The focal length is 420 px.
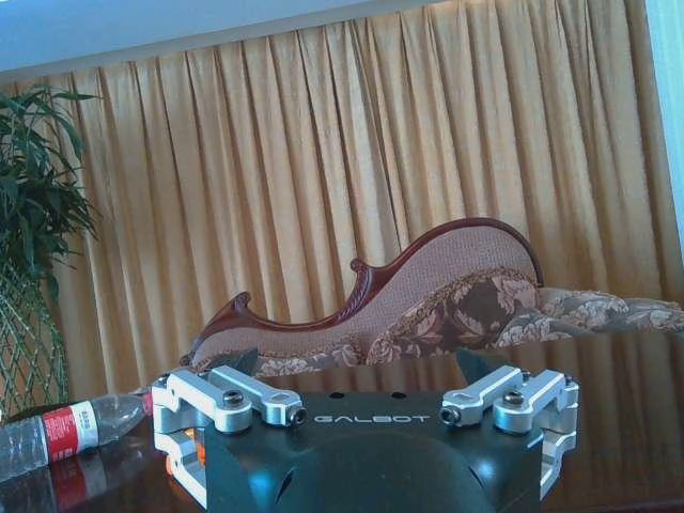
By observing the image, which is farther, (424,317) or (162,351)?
(162,351)

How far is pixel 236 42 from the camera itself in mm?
2463

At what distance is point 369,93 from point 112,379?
228.5 centimetres

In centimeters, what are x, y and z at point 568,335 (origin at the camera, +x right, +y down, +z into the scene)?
(63.2, 21.0, 114.2)

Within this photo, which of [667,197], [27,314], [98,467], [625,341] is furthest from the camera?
[667,197]

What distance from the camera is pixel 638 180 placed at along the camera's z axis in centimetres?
233.9

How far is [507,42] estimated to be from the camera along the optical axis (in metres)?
2.391

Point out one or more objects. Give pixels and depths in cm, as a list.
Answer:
- gold curtains (322,160): 243.8 cm
- carved-back patterned sofa (428,310): 165.0 cm
- bottle (67,431): 52.6 cm

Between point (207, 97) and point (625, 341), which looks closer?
point (625, 341)

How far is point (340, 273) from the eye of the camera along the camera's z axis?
96.64 inches

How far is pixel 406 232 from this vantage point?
7.991 ft

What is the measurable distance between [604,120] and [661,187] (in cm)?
48.9

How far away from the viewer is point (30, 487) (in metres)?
0.475

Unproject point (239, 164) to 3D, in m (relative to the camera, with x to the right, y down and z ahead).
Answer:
(-0.584, -0.563, 2.477)

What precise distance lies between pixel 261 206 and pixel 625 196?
210.2 cm

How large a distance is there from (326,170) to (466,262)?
1.020 meters

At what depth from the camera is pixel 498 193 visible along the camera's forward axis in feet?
7.944

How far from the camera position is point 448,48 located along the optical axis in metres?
2.423
